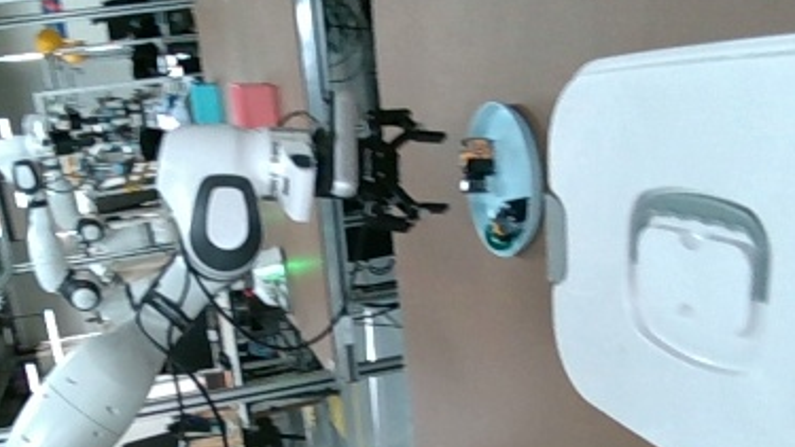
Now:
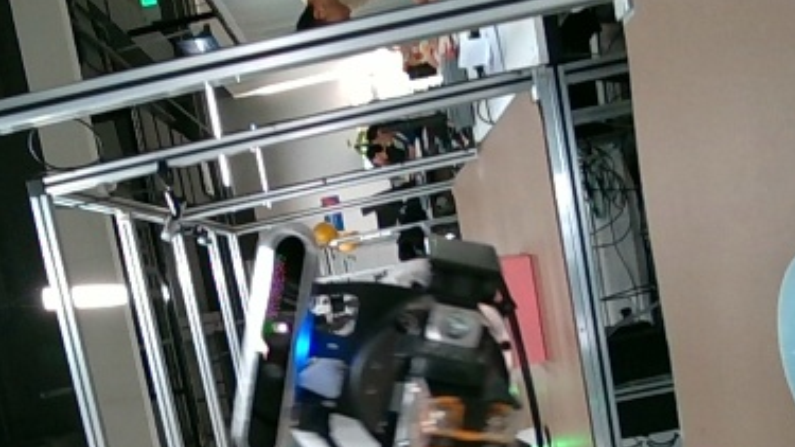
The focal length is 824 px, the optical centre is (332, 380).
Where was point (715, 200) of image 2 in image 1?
[429, 55]
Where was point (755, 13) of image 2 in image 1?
out of view
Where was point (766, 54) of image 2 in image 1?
out of view
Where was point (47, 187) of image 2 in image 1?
out of view
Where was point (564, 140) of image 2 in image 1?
out of view
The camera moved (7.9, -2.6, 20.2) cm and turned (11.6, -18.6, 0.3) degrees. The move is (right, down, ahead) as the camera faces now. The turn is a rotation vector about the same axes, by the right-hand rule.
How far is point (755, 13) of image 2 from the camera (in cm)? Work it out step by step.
Match in image 1: out of view, so can't triangulate
Estimated depth ≈ 77.7 cm
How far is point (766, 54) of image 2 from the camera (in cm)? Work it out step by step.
Match in image 1: out of view, so can't triangulate
Estimated depth ≈ 77.0 cm
